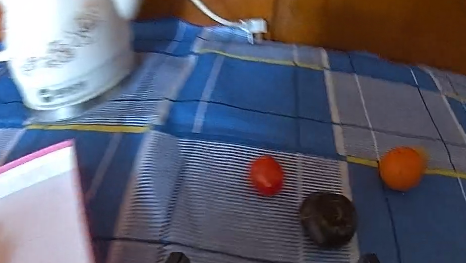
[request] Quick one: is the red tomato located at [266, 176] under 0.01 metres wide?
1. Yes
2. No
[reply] 2. No
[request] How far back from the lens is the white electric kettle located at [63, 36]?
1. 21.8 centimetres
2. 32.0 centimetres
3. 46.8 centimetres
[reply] 1. 21.8 centimetres
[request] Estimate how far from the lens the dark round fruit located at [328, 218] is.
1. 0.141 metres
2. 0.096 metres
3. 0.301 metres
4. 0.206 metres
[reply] 4. 0.206 metres
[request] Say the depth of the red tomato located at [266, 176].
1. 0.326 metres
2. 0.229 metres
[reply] 2. 0.229 metres
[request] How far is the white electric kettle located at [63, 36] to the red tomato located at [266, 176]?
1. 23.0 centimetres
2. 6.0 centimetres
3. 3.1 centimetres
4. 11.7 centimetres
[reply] 1. 23.0 centimetres
